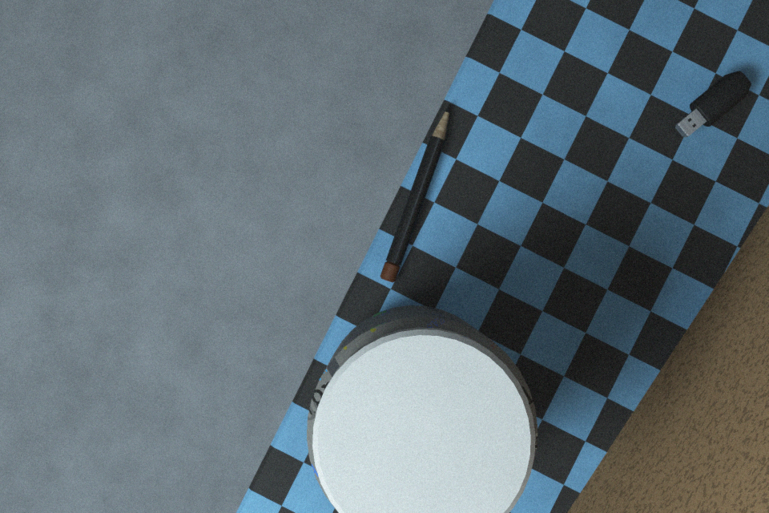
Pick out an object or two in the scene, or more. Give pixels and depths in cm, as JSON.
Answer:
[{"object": "pen", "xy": [415, 200], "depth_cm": 49.2}]

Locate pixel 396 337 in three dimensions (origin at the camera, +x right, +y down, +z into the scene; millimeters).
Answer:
(4, 29, 367)

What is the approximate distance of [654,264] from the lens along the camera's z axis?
1.639ft

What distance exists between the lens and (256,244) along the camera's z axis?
3.999ft

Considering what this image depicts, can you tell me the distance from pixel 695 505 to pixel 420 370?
0.112 meters

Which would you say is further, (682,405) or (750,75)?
(750,75)

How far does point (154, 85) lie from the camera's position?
1.220 m

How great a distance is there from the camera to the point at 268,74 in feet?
4.004

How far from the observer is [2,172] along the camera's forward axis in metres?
1.219

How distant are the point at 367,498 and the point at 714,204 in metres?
0.244

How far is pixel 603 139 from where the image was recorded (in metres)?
0.500

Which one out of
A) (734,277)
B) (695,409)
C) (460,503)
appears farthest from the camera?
(734,277)

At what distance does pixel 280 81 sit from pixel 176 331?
0.328 m

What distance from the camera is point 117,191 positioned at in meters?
1.219

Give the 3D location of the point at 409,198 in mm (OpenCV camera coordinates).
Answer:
(12, -28, 493)

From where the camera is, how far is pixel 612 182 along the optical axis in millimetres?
500

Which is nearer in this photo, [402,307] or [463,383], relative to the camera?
[463,383]

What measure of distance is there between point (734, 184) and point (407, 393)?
0.753 ft
